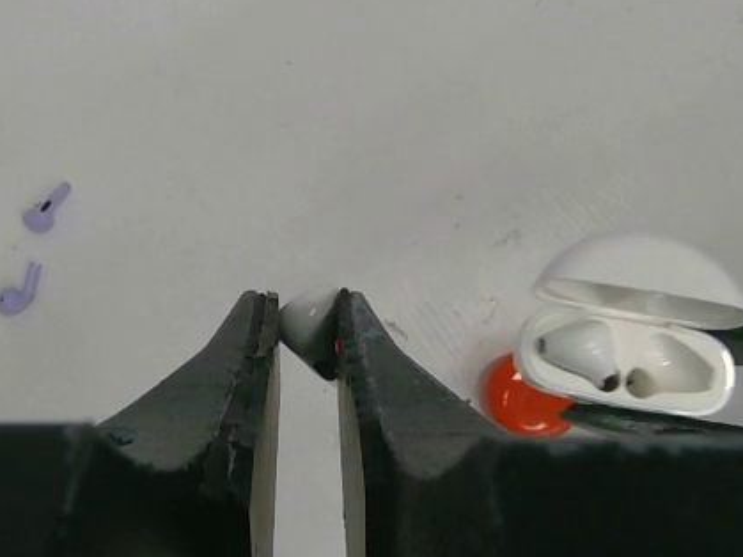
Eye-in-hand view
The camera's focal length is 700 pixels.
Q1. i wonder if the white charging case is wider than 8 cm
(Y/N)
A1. N

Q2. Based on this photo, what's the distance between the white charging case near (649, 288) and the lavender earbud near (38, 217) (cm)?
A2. 33.5

